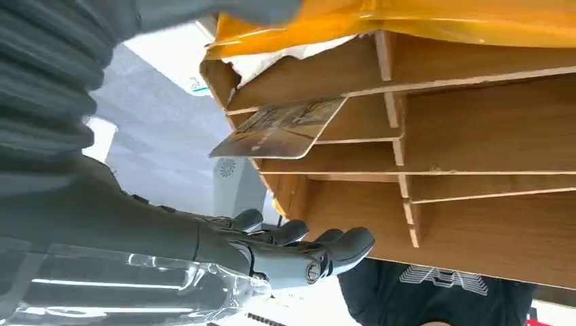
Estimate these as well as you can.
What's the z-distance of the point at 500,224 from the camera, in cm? 19.6 centimeters
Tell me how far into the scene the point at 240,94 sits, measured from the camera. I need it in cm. 18.3 centimeters
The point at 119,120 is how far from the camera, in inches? 96.0 inches
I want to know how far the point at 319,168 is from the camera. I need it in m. 0.190 meters
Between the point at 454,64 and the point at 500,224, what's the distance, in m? 0.133 meters
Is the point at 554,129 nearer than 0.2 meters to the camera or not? yes
